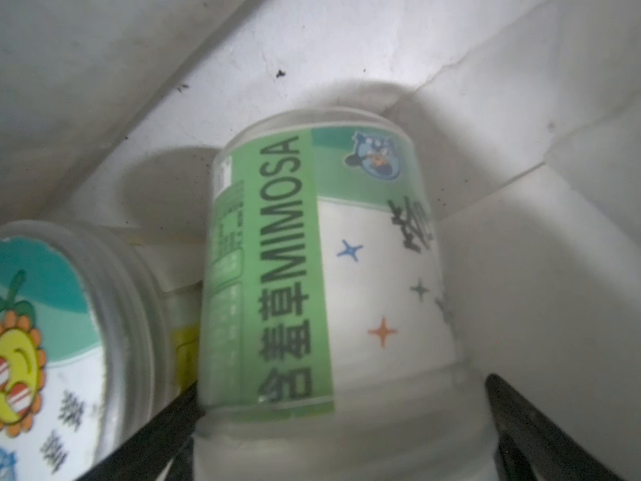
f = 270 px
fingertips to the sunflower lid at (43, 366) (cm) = 9
